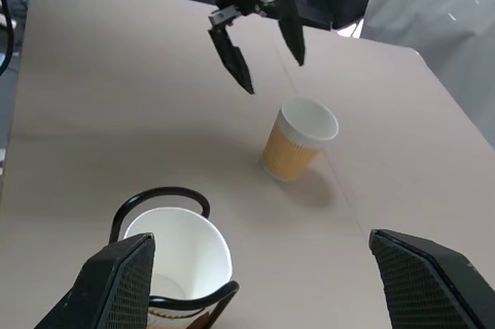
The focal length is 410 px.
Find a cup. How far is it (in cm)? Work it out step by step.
Position in the image: (305, 124)
Edge pixels: (265, 170), (322, 105)
Span in pixels = sqrt((322 - 265)^2 + (170 - 105)^2) = 86 px
Actual span: about 9.9 cm
Depth = focal length * actual span / span in pixels = 410 * 9.9 / 86 = 47.2 cm
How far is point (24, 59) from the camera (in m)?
0.472
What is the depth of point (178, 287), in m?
0.313
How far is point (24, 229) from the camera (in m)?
0.347
